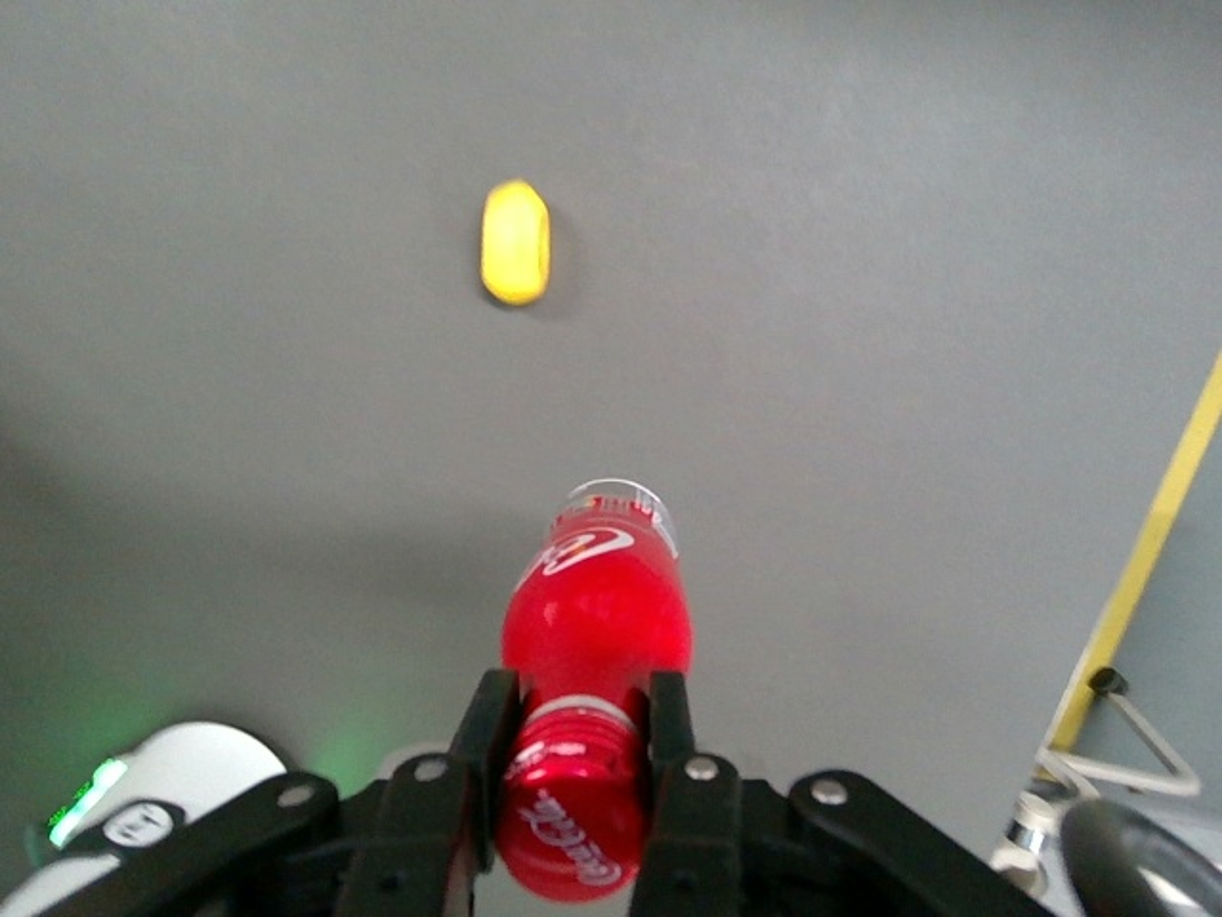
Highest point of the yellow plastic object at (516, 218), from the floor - 48 mm
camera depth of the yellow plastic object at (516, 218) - 501 mm
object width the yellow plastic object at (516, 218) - 46 mm
